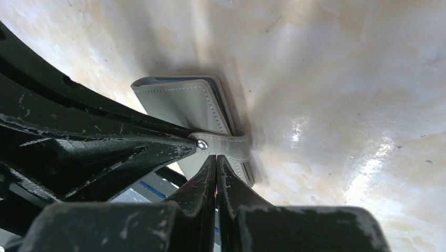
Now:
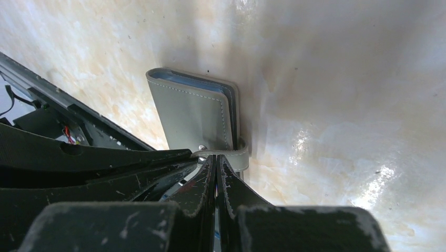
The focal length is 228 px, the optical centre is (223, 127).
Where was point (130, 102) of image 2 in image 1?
hidden
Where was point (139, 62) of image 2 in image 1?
[118, 81]
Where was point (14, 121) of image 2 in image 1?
hidden
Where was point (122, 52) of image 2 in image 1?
[102, 72]
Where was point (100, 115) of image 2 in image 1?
hidden
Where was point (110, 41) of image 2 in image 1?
[89, 63]
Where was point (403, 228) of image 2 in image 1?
hidden
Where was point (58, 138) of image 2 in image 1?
hidden
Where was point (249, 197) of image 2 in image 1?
on the gripper
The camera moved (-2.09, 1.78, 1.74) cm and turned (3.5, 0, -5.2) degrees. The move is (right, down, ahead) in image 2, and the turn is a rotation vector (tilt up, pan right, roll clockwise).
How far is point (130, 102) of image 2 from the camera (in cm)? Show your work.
In image 1: hidden, so can't triangulate
Depth ≈ 24.5 cm
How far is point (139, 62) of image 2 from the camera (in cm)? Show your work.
In image 1: (118, 81)
Lens distortion: small
Corrected for the turn = (118, 81) rotated by (-3.5, 0, 5.2) degrees = (123, 86)
Parallax in y = 86 - 62 = 24 px
Pixels from centre = 86 - 127 = -41 px
Depth = (focal length * move down - pixels from centre * move ahead) / parallax = (228 * 1.78 - (-41) * 1.74) / 24 = (405.84 - (-71.34)) / 24 = 477.18 / 24 = 19.9 cm
